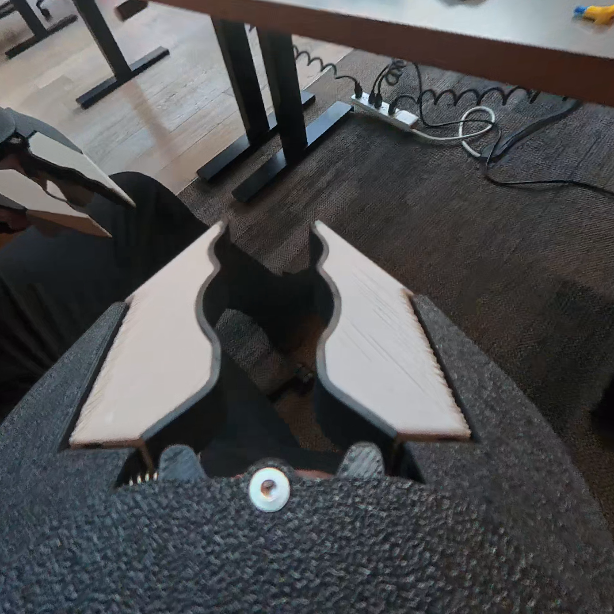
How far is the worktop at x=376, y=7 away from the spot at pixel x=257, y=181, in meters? 0.874
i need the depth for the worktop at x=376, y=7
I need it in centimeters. 30.9
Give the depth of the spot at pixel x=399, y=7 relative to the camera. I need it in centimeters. 30.4
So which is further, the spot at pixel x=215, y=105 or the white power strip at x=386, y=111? spot at pixel x=215, y=105
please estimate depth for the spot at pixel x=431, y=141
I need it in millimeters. 1150
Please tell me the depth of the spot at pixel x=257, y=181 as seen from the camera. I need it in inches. 44.8
